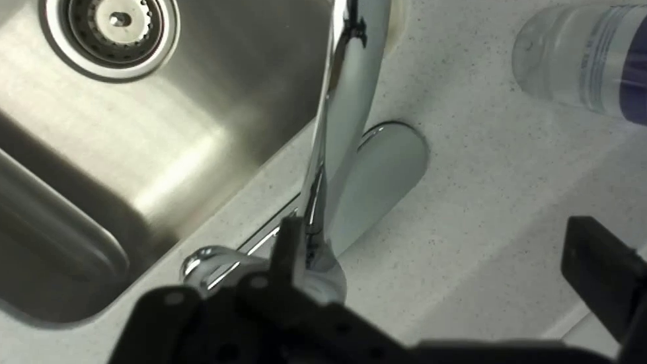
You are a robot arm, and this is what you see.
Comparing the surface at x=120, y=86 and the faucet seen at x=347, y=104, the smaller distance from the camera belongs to the faucet seen at x=347, y=104.
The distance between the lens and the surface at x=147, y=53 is 478 millimeters.
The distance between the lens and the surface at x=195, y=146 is 504 millimeters.
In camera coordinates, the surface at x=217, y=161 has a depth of 508 millimeters.
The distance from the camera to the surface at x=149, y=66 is 480 millimeters.
